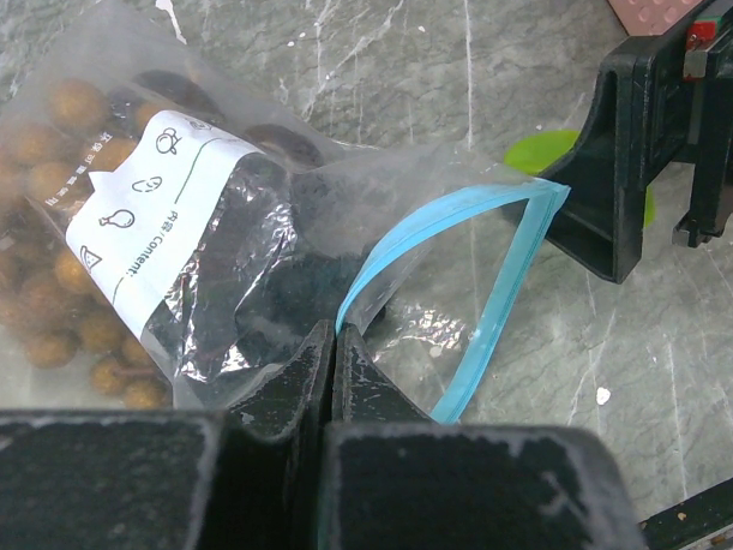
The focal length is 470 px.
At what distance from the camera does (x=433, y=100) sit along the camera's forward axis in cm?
32.1

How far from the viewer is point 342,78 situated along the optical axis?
0.317 metres

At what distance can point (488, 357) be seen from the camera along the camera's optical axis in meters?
0.273

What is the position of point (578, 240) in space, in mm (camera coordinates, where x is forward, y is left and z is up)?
(231, -104, 17)

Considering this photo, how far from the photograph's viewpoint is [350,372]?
10.3 centimetres

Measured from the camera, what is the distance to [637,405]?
0.943 ft

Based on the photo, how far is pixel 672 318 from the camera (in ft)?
0.994

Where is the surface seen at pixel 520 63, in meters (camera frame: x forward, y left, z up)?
(0.335, -0.109, 0.151)

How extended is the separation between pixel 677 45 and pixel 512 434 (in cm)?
17.6

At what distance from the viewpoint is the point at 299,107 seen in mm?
309

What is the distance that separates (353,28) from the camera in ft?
1.072

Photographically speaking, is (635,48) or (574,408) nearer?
(635,48)

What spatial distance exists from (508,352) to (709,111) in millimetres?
162

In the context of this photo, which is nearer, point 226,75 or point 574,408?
point 574,408

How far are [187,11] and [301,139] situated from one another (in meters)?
0.124

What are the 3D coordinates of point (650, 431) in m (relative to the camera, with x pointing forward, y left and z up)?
(0.285, -0.173, -0.095)

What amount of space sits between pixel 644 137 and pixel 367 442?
0.571 feet

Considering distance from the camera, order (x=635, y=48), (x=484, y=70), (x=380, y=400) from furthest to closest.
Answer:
(x=484, y=70)
(x=635, y=48)
(x=380, y=400)

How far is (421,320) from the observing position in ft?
0.936

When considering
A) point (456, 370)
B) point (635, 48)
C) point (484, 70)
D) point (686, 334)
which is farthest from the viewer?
point (484, 70)

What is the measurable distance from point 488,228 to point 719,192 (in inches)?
5.24

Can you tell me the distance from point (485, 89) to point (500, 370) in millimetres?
191
